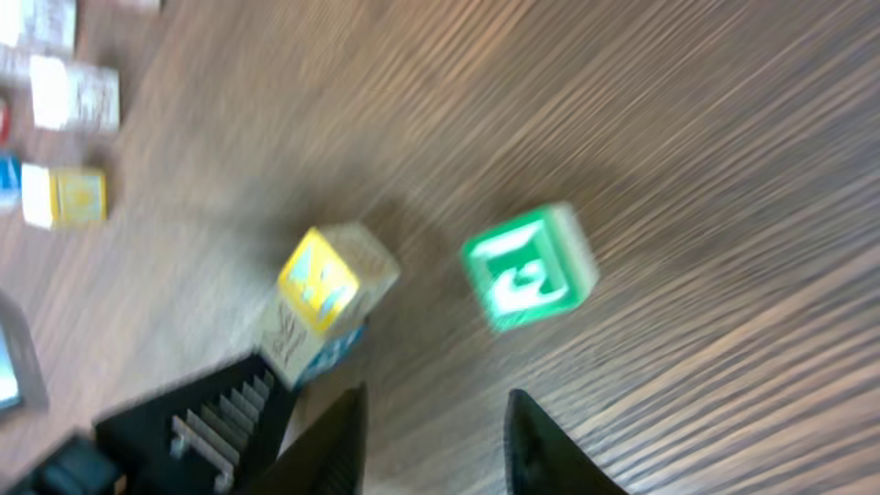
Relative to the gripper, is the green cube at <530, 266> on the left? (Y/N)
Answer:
N.
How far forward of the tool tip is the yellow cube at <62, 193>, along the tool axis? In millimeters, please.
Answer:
174 millimeters.
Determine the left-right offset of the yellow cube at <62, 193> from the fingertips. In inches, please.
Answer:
Left by 9 inches.
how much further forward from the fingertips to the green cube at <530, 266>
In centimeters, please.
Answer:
4 centimeters.
